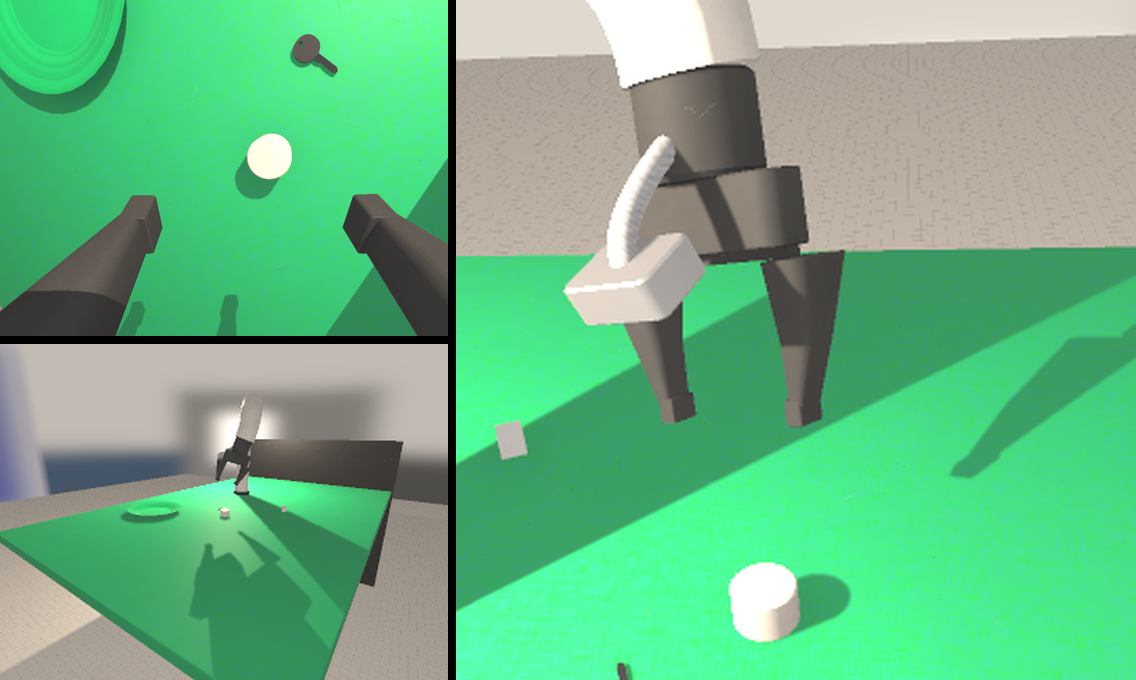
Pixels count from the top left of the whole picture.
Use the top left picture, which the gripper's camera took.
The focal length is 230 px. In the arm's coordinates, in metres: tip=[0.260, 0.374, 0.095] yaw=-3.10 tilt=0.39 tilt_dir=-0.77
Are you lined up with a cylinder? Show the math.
Cylinder: pixel (269, 156)
Going straight down, the gripper lands at: (274, 158)
Gap right in the image ≈ -0.004 m
Gap up in the image ≈ 0.002 m
Image right, in the arm's axes = (cos(yaw), sin(yaw)) = (cos(-3.10), sin(-3.10)) = (-0.999, -0.042)
Image up, in the arm's axes = (-sin(yaw), cos(yaw)) = (0.042, -0.999)
Move = gap right × image right + gap up × image up = -0.004 × (-0.999, -0.042) + 0.002 × (0.042, -0.999) = (0.004, -0.002) m
New position = tip + move = (0.260, 0.374) + (0.004, -0.002) = (0.264, 0.372) m
Distance to move = √(0.004² + (-0.002)²) = 0.004 m
Lined up (within 0.02 m)? 0.004 < 0.02, so yes
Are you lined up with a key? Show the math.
Key: pixel (310, 52)
Going straight down, the gripper lands at: (274, 158)
Gap right in the image ≈ 0.026 m
Gap up in the image ≈ 0.093 m
Image right, in the arm's axes = (cos(yaw), sin(yaw)) = (cos(-3.10), sin(-3.10)) = (-0.999, -0.042)
Image up, in the arm's axes = (-sin(yaw), cos(yaw)) = (0.042, -0.999)
Move = gap right × image right + gap up × image up = 0.026 × (-0.999, -0.042) + 0.093 × (0.042, -0.999) = (-0.022, -0.094) m
New position = tip + move = (0.260, 0.374) + (-0.022, -0.094) = (0.238, 0.280) m
Distance to move = √((-0.022)² + (-0.094)²) = 0.097 m
Lined up (within 0.02 m)? 0.097 ≥ 0.02, so no
